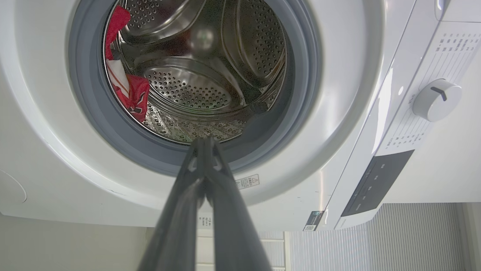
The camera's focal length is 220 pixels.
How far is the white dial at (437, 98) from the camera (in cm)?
27.9
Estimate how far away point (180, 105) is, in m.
0.76
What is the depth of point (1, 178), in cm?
40.8
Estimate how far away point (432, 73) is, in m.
0.27
